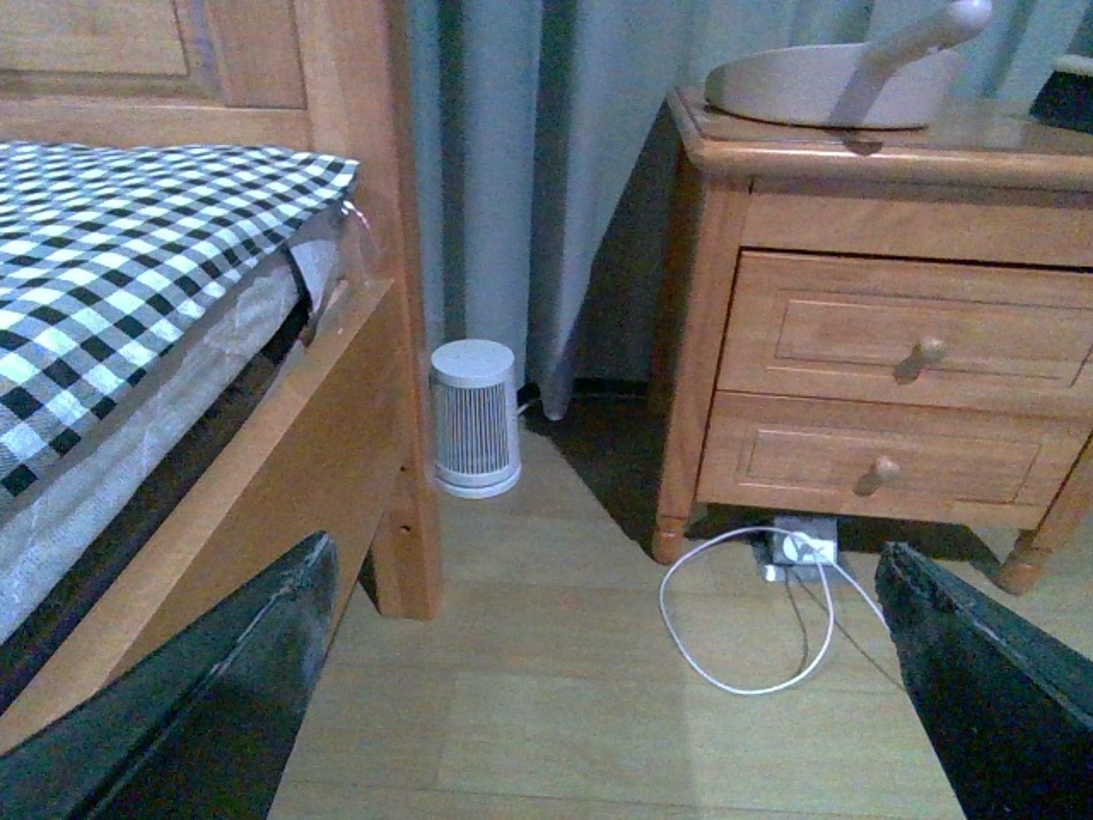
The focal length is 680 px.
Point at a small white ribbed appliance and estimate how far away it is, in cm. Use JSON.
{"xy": [473, 415], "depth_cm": 89.7}
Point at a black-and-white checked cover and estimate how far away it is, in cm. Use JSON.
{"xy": [137, 257], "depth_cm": 28.2}
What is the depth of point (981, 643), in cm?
7.9
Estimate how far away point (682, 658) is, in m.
0.74
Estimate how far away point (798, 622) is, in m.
0.78
